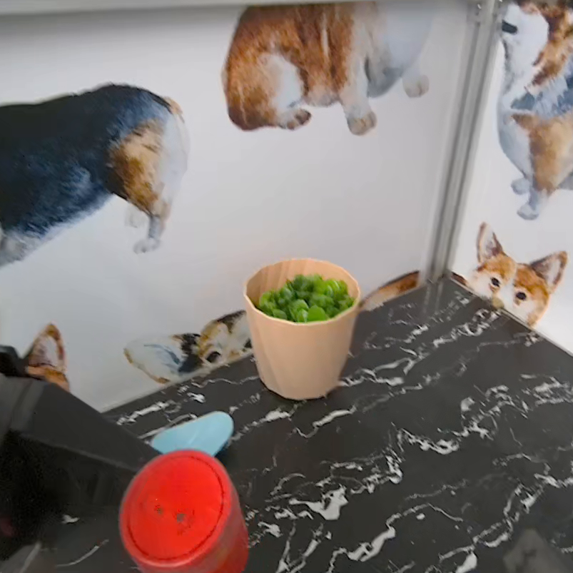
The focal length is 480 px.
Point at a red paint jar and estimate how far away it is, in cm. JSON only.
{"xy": [182, 521], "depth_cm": 13.3}
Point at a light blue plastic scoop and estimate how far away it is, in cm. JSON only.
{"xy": [201, 435], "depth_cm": 51.4}
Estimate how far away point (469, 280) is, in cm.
80.9
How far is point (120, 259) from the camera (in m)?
0.552
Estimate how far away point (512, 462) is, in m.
0.507
